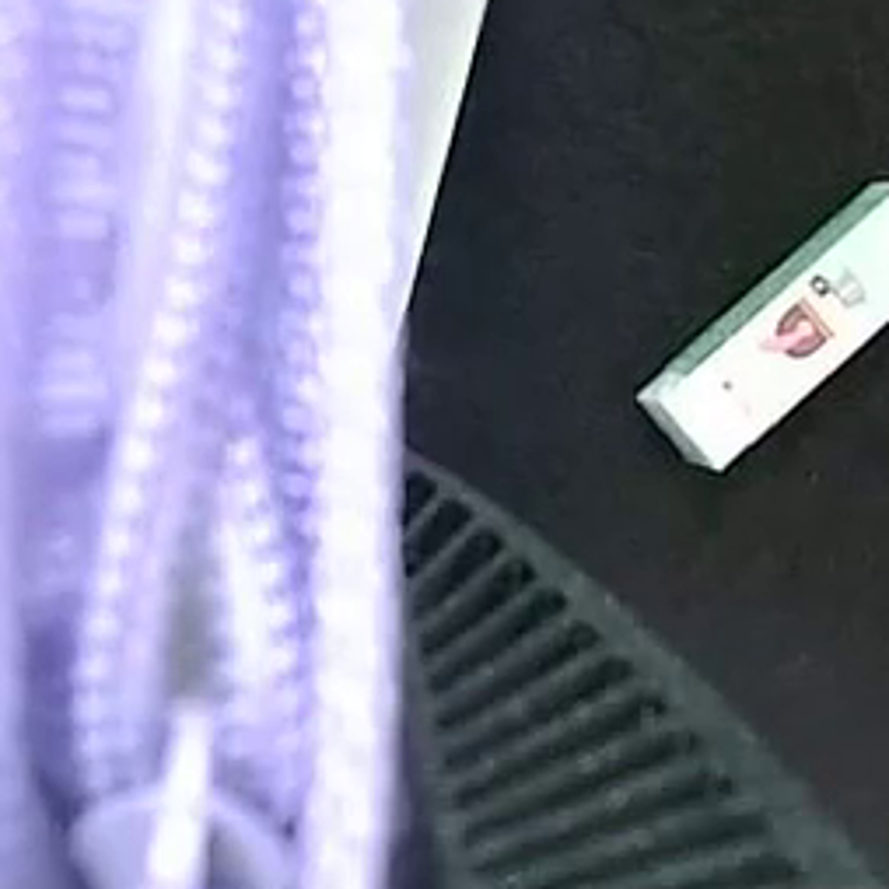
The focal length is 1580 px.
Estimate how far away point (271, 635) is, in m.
0.094
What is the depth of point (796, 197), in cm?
28.9
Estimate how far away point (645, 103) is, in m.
0.286
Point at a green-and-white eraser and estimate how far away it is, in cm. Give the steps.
Location: (782, 341)
Endpoints: (763, 278), (838, 362)
Size in pixels = sqrt((838 - 763)^2 + (362 - 278)^2) = 113 px
True size ≈ 1.9 cm
Distance from the camera = focal length * true size / size in pixels = 1580 * 1.9 / 113 = 26.6 cm
